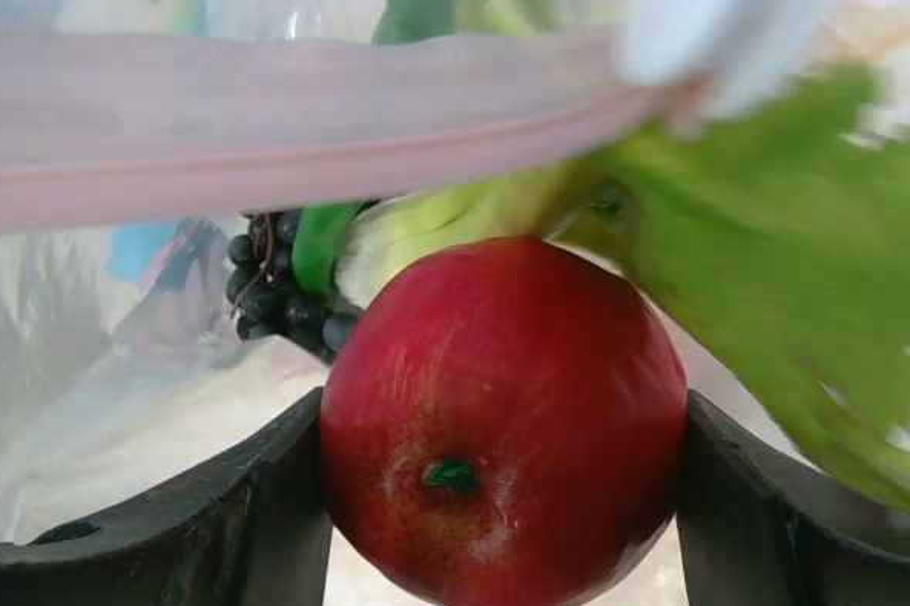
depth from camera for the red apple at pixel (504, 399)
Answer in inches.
4.2
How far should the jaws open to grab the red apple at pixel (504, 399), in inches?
2.6
